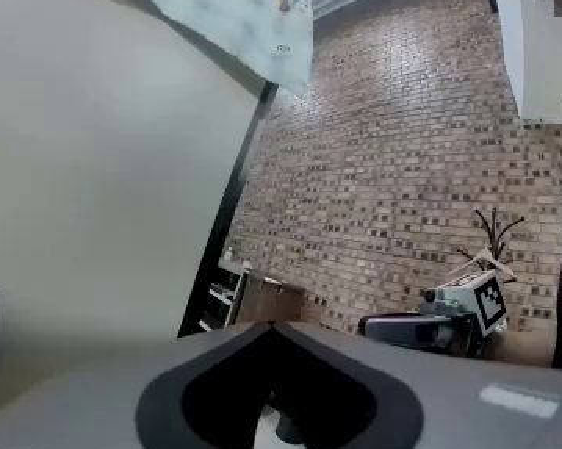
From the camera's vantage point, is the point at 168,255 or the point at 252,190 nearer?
the point at 168,255

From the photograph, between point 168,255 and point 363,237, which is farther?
point 363,237

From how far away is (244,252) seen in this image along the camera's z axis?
2.586 meters

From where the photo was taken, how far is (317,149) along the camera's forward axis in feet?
7.654

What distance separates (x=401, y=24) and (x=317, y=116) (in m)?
1.548

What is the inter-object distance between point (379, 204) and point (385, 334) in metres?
1.656

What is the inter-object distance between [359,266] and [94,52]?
180.8 cm

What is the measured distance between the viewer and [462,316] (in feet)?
0.773

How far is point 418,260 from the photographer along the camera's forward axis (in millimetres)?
1453

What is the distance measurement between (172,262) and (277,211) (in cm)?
217.9

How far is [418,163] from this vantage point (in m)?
1.619

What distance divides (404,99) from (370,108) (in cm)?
33.9

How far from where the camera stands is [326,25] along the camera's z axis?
2.942 m

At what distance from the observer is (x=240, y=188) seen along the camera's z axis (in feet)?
1.083

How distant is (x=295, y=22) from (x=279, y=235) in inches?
81.15

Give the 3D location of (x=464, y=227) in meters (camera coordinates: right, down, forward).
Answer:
(1.180, 0.040, 1.316)

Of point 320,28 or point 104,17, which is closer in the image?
point 104,17

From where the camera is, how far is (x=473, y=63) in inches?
55.80

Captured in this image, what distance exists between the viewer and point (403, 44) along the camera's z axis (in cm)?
193.9

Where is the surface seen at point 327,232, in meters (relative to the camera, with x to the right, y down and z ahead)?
(0.399, 0.069, 1.986)

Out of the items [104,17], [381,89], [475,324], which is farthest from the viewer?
[381,89]

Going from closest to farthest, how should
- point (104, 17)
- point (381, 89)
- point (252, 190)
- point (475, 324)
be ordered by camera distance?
point (104, 17)
point (475, 324)
point (381, 89)
point (252, 190)

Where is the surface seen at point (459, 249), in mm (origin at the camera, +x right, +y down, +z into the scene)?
(1124, 176, 1299)
